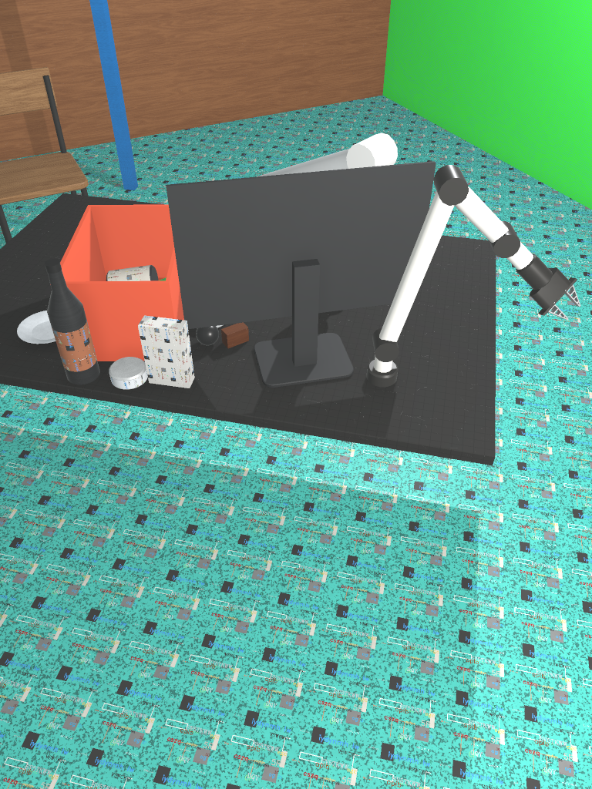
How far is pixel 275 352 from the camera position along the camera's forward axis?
1.590m

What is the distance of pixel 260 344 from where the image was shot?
1.613 meters

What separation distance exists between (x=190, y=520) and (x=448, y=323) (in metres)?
1.060

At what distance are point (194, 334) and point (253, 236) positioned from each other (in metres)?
0.408

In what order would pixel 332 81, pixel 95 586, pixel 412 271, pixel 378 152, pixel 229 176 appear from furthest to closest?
pixel 332 81 > pixel 229 176 > pixel 95 586 > pixel 378 152 > pixel 412 271

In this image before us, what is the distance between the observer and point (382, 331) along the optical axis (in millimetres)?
1436

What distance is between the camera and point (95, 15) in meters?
3.364

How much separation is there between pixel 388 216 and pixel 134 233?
0.744 m

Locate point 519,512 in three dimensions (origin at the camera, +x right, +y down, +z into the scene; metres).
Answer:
(0.746, 0.393, 2.183)

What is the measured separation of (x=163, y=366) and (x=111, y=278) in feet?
1.224

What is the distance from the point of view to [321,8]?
183.70 inches

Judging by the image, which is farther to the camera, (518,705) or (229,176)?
(229,176)

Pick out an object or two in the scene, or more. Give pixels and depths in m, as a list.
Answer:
- ball [207, 335]: 1.587 m
- box [166, 351]: 1.443 m

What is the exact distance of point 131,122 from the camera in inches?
179.04

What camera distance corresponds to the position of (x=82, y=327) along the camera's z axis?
1431 millimetres

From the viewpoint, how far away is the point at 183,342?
1416 mm

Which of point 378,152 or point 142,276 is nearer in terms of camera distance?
point 378,152

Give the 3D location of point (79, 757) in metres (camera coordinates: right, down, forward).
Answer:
(-0.538, 0.899, 1.617)
